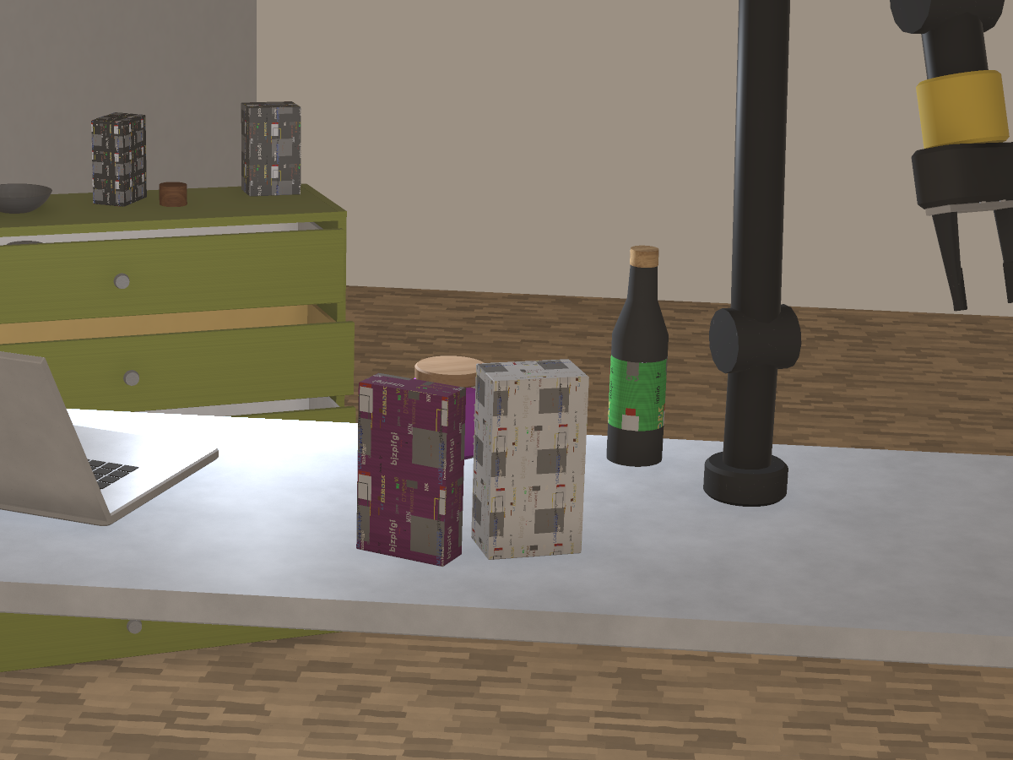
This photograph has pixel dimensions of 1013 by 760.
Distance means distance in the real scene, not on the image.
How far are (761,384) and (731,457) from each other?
8.4 cm

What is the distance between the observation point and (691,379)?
19.343ft

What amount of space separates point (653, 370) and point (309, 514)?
1.331 feet

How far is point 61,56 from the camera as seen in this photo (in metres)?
6.301

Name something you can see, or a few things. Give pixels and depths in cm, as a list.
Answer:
- bottle (638,368): 230.7 cm

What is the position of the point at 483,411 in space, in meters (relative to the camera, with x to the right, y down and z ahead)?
(-0.022, 0.030, 2.048)

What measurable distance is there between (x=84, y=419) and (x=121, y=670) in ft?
5.291

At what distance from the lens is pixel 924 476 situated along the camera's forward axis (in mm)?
2336

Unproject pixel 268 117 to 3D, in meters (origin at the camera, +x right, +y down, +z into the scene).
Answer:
(-0.445, -0.489, 4.094)

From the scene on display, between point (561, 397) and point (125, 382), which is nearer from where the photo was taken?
point (561, 397)

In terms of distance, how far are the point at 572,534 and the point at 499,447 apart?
0.387 ft

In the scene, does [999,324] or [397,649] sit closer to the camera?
[397,649]

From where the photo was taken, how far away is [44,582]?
1.969 m

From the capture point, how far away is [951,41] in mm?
1799

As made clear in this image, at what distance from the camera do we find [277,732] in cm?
373.5

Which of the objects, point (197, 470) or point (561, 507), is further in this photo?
point (197, 470)

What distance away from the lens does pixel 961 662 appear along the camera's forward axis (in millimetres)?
1927

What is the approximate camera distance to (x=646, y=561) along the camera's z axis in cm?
206.8
